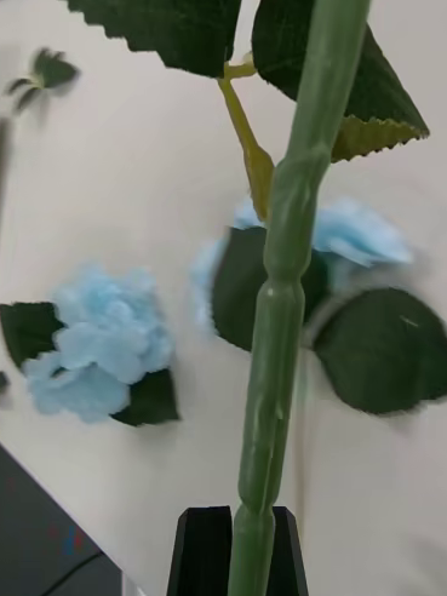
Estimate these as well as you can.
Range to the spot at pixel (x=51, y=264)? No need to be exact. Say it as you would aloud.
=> sixty-seven centimetres
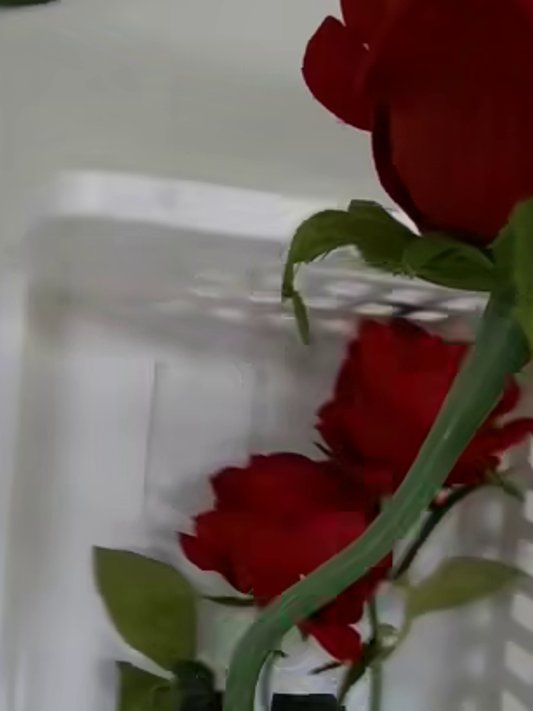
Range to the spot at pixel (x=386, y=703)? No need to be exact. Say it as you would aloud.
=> thirty-three centimetres
